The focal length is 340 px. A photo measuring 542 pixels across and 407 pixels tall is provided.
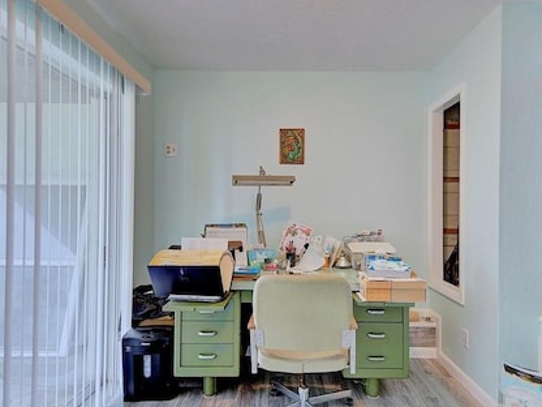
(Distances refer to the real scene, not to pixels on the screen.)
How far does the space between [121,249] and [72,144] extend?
742mm

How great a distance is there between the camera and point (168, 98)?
3099 millimetres

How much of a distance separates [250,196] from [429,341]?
195cm

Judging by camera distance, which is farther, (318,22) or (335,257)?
(335,257)

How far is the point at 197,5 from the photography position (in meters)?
2.06

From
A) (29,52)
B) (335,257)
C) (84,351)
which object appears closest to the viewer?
(29,52)

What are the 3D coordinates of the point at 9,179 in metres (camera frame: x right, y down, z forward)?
(-1.03, -0.10, 1.38)

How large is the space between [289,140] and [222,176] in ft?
2.26

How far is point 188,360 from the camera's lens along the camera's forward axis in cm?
221

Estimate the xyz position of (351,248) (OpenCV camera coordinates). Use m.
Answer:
(0.62, 0.34, 2.58)

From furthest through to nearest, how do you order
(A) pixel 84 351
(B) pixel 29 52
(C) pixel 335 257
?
(C) pixel 335 257 → (A) pixel 84 351 → (B) pixel 29 52

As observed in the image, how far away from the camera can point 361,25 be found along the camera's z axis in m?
2.23

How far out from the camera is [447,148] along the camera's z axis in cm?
296

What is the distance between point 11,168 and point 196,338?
1.40m

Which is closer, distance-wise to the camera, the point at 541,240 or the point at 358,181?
the point at 541,240

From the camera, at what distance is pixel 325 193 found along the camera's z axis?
3.06 metres

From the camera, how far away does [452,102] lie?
2660 millimetres

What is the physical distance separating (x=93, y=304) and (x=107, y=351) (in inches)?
13.9

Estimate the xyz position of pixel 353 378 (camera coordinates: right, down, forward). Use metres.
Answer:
(0.60, 1.26, 2.44)

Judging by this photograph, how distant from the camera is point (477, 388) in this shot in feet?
7.12

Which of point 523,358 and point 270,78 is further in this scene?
point 270,78

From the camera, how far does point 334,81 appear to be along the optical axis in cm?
304

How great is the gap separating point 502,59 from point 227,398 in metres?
2.71
